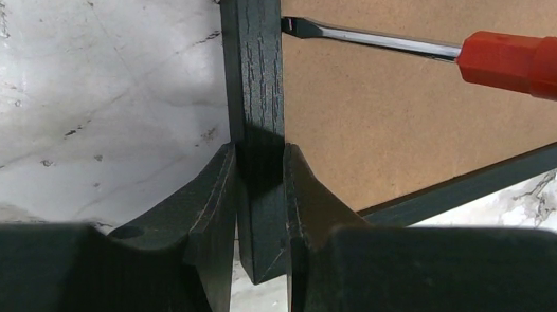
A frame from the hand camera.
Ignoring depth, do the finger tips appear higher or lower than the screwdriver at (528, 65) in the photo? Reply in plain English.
In the photo, the finger tips appear lower than the screwdriver at (528, 65).
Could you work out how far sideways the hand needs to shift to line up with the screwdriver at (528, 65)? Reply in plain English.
The left/right gap between the gripper fingers and the screwdriver at (528, 65) measures 55 mm right.
